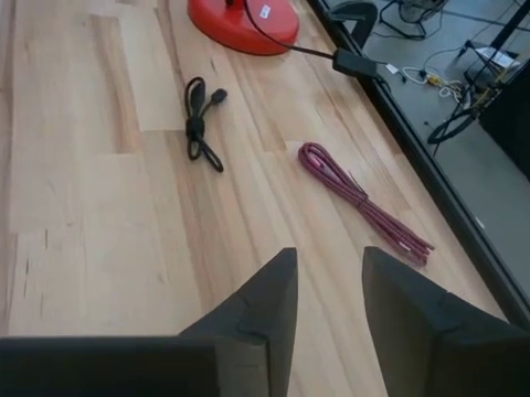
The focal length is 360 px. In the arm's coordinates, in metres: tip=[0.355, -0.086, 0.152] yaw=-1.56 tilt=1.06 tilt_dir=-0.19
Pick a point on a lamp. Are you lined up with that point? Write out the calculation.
Lamp: at (218, 15)
Spot straight below the gripper: (231, 379)
Gap right in the image ≈ -0.070 m
Gap up in the image ≈ 0.391 m
Image right, in the arm's axes = (cos(yaw), sin(yaw)) = (cos(-1.56), sin(-1.56)) = (0.011, -1.000)
Image up, in the arm's axes = (-sin(yaw), cos(yaw)) = (1.000, 0.011)
Move = gap right × image right + gap up × image up = -0.070 × (0.011, -1.000) + 0.391 × (1.000, 0.011) = (0.390, 0.074) m
New position = tip + move = (0.355, -0.086) + (0.390, 0.074) = (0.745, -0.012) m
Length of the move = √(0.390² + 0.074²) = 0.397 m
Lined up (within 0.02 m)? 0.397 ≥ 0.02, so no
